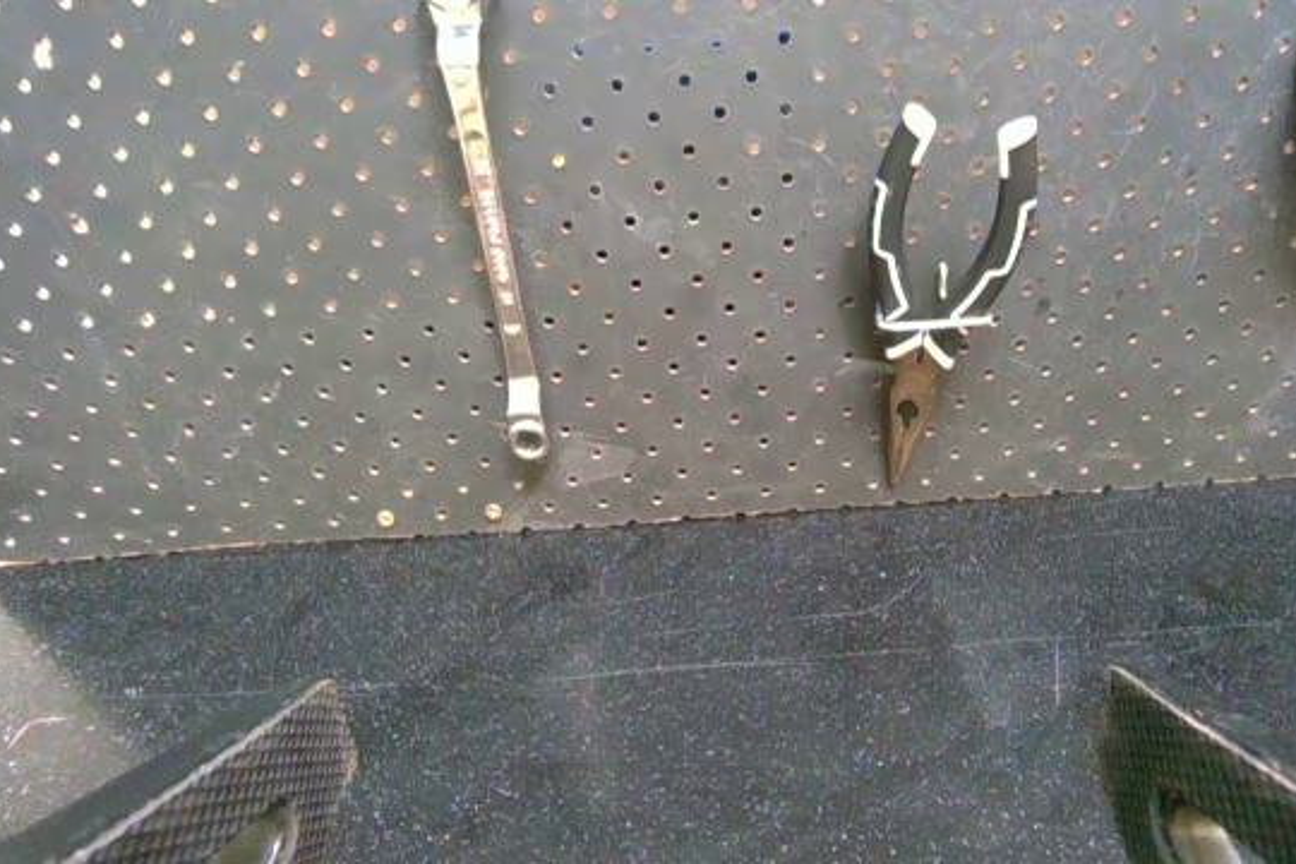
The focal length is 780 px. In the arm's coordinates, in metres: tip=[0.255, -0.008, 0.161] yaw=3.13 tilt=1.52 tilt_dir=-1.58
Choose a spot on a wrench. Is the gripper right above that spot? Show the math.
Wrench: at (493, 229)
Where the gripper would land: below the picture
Offset right in the picture ~ -0.099 m
Offset up in the picture ~ 0.236 m
Picture right, in the arm's axes = (cos(yaw), sin(yaw)) = (cos(3.13), sin(3.13)) = (-1.000, 0.012)
Picture up, in the arm's axes = (-sin(yaw), cos(yaw)) = (-0.012, -1.000)
Move = offset right * picture right + offset up * picture up = -0.099 * (-1.000, 0.012) + 0.236 * (-0.012, -1.000) = (0.096, -0.237) m
New position = tip + move = (0.255, -0.008) + (0.096, -0.237) = (0.351, -0.245) m
Distance to move = sqrt(0.096**2 + (-0.237)**2) = 0.256 m
Lined up (within 0.02 m)? 0.256 >= 0.02, so no
